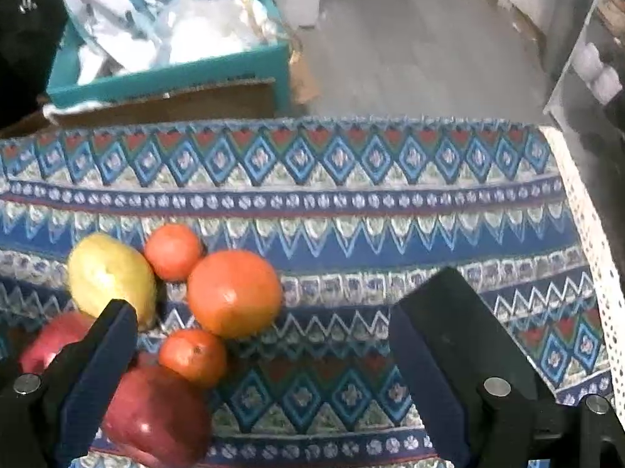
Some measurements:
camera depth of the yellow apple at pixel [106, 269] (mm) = 248
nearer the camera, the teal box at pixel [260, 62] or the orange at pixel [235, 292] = orange
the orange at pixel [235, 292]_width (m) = 0.06
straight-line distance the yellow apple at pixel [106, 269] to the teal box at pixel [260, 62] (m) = 0.37
